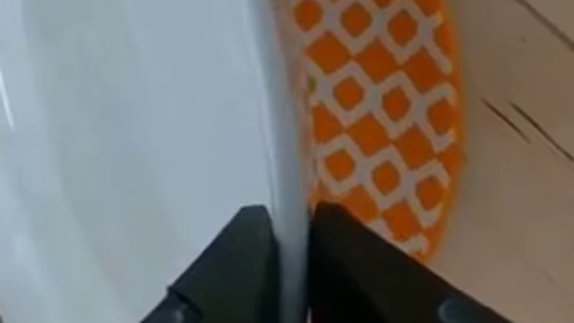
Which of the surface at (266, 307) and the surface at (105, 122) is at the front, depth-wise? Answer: The surface at (266, 307)
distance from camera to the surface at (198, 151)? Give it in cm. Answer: 15 cm
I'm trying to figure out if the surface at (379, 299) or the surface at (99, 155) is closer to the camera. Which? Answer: The surface at (379, 299)
